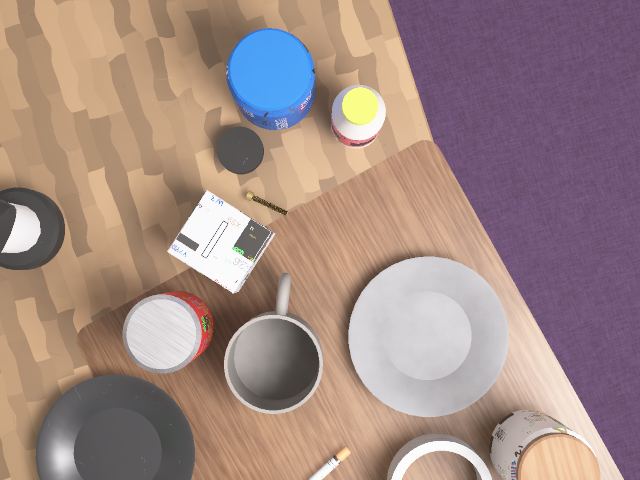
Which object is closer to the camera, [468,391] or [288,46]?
[288,46]

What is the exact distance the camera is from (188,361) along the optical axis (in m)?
0.98

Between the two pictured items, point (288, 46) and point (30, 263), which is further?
point (30, 263)

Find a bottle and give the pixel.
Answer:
(357,116)

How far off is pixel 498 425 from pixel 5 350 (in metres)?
0.46

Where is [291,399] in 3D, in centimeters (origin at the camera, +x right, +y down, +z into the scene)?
(-2.6, 14.6, 107.9)

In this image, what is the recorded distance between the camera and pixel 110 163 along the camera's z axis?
1108 millimetres

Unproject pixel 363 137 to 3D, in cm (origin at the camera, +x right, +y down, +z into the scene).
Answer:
(3.7, -8.8, 101.7)

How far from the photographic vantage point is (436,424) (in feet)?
3.62

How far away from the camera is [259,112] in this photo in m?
1.00

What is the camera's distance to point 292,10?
3.644ft

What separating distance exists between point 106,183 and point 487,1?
0.99 m

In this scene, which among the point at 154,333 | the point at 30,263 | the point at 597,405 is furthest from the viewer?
the point at 597,405

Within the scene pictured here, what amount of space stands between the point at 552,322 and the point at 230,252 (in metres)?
0.99

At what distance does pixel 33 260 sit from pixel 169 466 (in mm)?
227

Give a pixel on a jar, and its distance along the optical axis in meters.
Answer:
(271, 78), 0.985 meters

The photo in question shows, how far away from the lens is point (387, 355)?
110.0 cm

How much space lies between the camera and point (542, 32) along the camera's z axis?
191.6cm

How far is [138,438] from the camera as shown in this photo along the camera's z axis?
1098 millimetres
